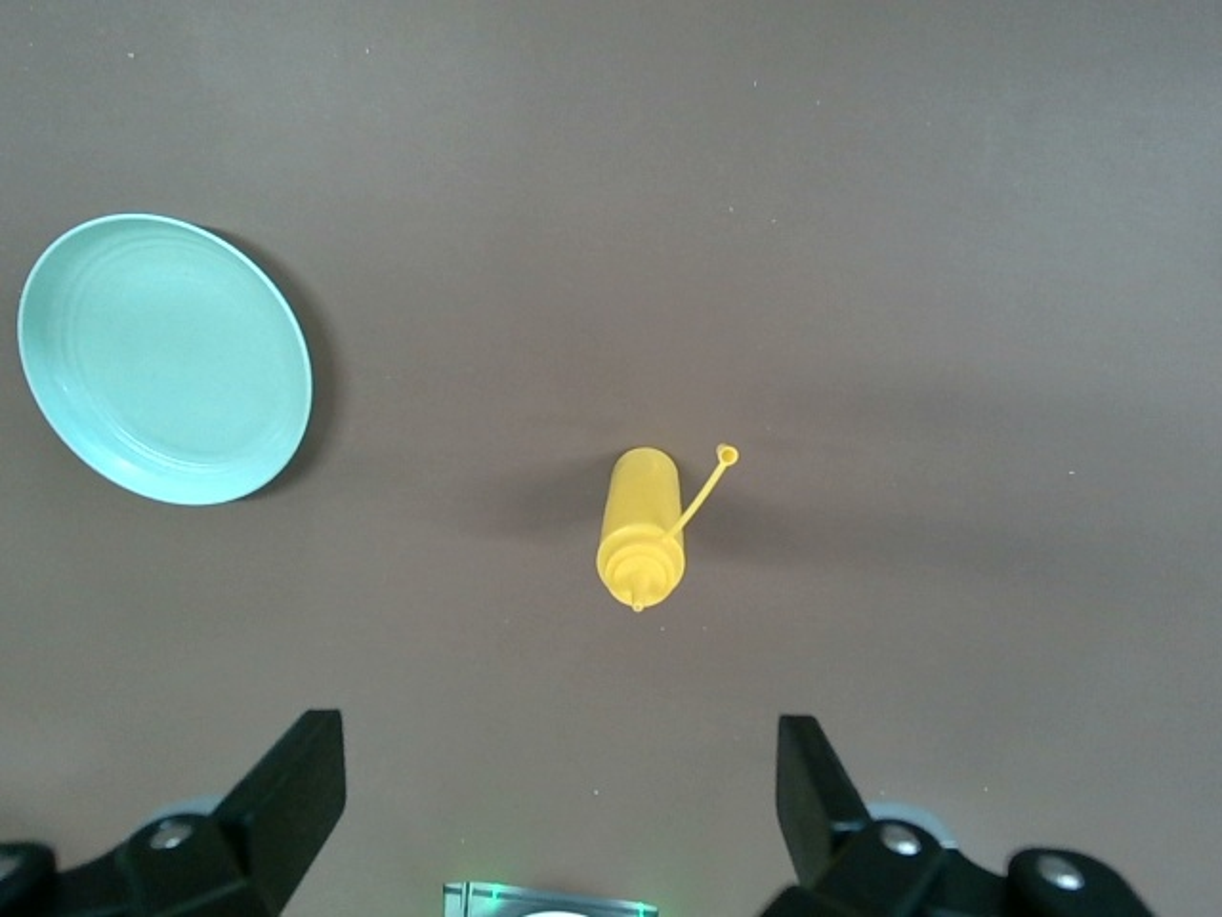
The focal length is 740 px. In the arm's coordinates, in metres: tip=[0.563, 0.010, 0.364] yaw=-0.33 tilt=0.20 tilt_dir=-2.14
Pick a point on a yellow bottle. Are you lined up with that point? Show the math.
Yellow bottle: pixel (642, 562)
Going straight down, the gripper lands at: (619, 388)
Gap right in the picture ≈ 0.016 m
Gap up in the picture ≈ -0.058 m
Picture right, in the arm's axes = (cos(yaw), sin(yaw)) = (cos(-0.33), sin(-0.33)) = (0.946, -0.324)
Picture up, in the arm's axes = (-sin(yaw), cos(yaw)) = (0.324, 0.946)
Move = gap right · picture right + gap up · picture up = 0.016 · (0.946, -0.324) + (-0.058) · (0.324, 0.946) = (-0.004, -0.060) m
New position = tip + move = (0.563, 0.010) + (-0.004, -0.060) = (0.559, -0.050) m
Distance to move = √((-0.004)² + (-0.060)²) = 0.060 m
Lined up (within 0.02 m)? 0.060 ≥ 0.02, so no
